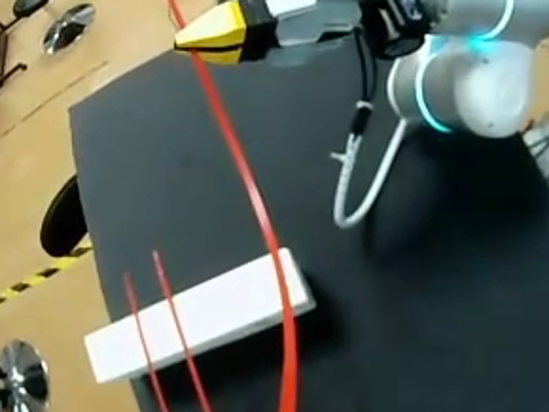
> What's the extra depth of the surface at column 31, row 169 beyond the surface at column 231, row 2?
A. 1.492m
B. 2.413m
A. 1.492m
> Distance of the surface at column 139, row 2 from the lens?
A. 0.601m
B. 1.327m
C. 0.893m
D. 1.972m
D. 1.972m
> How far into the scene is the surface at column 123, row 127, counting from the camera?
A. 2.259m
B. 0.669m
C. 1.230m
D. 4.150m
B. 0.669m
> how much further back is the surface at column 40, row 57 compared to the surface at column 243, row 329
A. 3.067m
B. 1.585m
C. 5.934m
B. 1.585m
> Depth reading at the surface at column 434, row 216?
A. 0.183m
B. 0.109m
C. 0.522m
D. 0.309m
C. 0.522m
